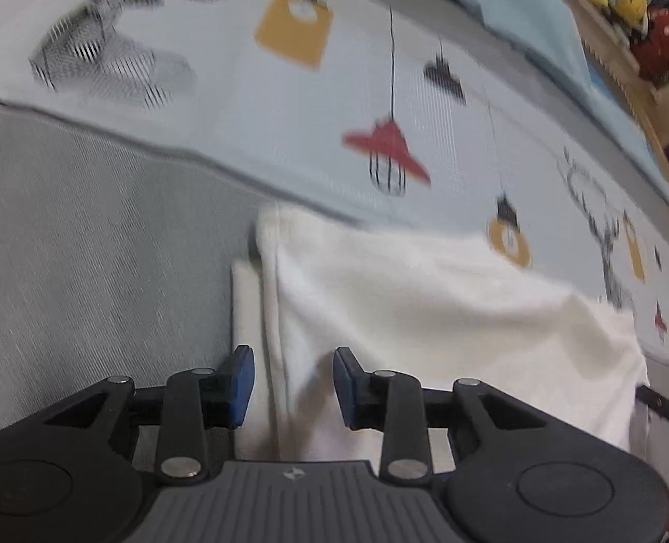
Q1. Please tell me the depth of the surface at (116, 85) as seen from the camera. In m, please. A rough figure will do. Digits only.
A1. 0.20

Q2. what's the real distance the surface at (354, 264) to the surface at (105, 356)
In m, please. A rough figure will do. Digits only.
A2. 0.14

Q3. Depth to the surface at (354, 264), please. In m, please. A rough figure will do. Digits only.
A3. 0.21

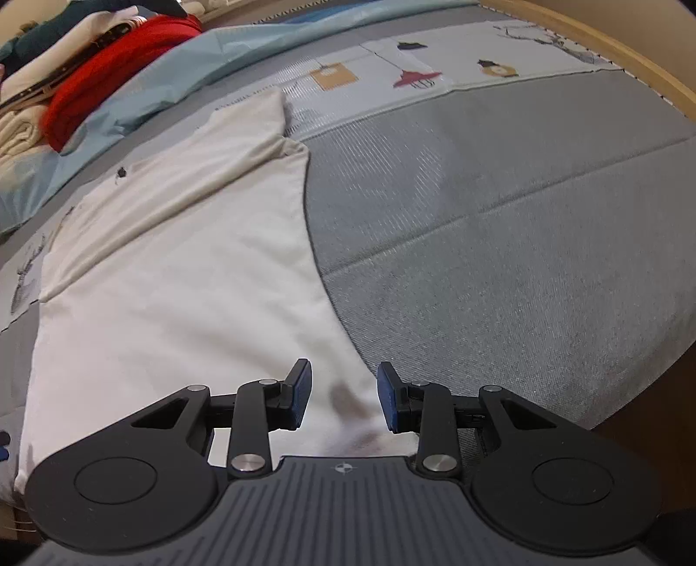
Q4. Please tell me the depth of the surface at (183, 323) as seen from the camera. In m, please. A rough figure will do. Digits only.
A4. 0.26

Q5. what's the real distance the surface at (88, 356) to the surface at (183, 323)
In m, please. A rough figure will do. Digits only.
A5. 0.15

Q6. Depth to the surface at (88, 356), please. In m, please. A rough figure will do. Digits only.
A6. 0.27

